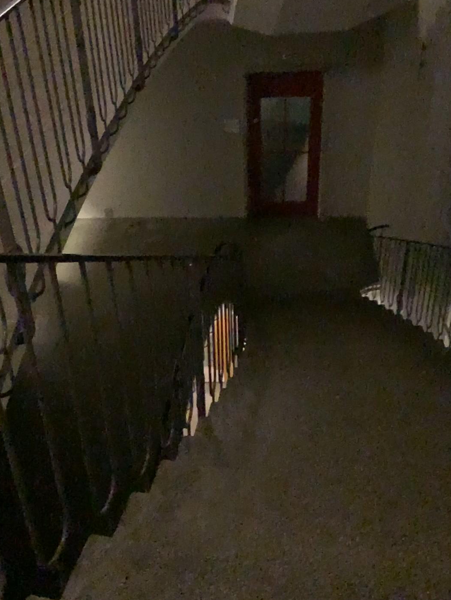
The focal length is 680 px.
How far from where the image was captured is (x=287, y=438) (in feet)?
9.68

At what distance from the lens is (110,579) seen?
1.68 m

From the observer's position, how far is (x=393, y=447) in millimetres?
2939

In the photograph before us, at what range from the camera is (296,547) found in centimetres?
192

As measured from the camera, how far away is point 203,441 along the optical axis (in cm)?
284

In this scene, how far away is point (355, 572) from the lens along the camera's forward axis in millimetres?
1783

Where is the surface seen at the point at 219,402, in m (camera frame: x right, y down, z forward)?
(-0.03, 0.53, 3.52)

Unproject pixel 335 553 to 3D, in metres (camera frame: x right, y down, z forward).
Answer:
(0.30, 0.69, 1.89)

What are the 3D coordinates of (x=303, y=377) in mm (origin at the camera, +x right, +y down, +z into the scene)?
(480, 474, 4226)

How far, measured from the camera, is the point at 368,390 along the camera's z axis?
12.8 feet

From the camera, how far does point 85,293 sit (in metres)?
2.13

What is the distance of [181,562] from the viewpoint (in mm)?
1806
